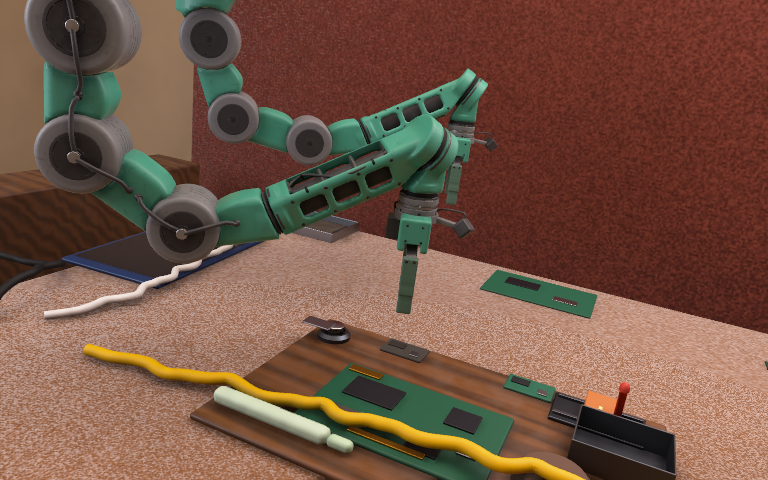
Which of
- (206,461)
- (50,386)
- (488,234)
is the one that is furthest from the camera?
(488,234)

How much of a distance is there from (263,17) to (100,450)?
1811 millimetres

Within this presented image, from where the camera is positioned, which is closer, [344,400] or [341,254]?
[344,400]

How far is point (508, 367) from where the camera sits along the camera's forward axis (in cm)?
116.0

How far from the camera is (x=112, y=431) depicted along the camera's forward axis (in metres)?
0.84

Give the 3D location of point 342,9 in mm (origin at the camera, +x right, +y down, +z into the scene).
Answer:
(-146, -808, 2086)

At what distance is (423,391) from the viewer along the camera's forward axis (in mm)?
1001

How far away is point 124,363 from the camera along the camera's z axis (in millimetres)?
994

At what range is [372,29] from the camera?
2.06 metres

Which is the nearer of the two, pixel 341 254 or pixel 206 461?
pixel 206 461

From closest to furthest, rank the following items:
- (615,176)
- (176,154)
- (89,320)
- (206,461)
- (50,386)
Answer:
(206,461), (50,386), (89,320), (615,176), (176,154)

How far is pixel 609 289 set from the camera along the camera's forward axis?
1.92 meters

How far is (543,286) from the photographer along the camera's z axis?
5.287ft

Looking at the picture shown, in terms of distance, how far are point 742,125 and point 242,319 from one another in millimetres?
1452

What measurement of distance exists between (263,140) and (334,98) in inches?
37.52

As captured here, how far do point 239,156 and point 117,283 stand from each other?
1181mm

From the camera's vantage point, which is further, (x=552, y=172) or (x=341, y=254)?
(x=552, y=172)

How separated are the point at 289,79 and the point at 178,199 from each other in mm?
1513

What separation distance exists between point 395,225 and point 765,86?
4.240 ft

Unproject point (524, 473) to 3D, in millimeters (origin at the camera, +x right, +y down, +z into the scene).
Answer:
(189, 314, 800)

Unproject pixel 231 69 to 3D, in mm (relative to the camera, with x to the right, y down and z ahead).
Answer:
(-312, -349, 1217)

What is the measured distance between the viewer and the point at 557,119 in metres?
1.87

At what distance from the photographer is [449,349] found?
3.947 feet
